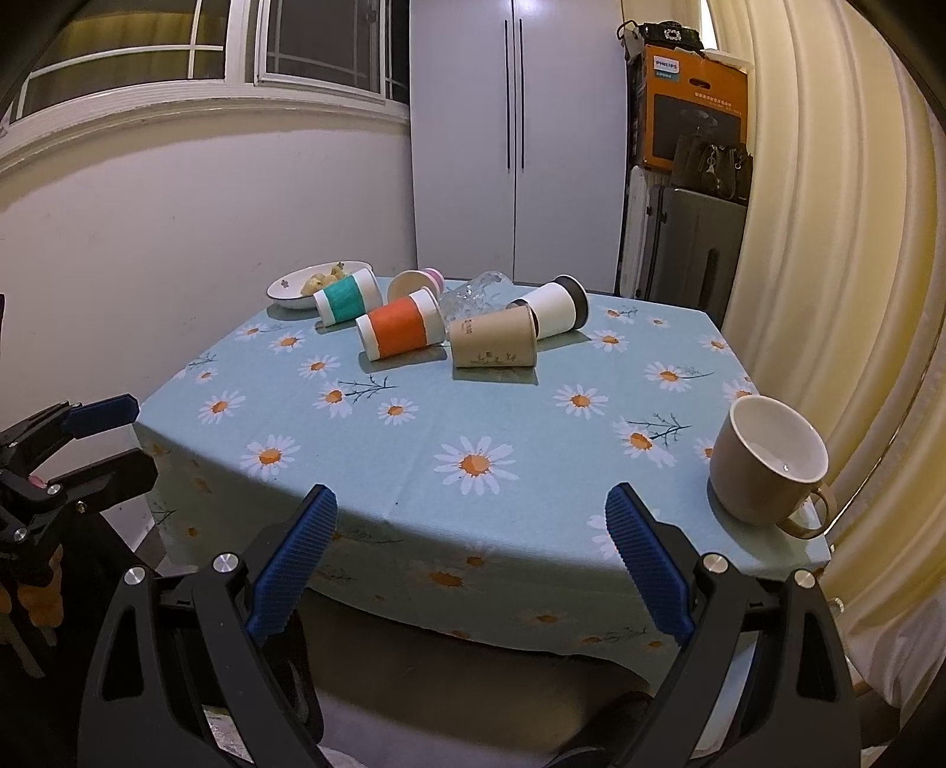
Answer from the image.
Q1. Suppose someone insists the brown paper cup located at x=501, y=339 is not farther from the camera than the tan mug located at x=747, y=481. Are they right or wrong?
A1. wrong

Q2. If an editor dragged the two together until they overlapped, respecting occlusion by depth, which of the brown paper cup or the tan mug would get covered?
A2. the brown paper cup

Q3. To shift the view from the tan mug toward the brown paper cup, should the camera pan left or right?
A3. left

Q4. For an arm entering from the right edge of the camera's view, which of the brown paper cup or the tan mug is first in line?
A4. the tan mug

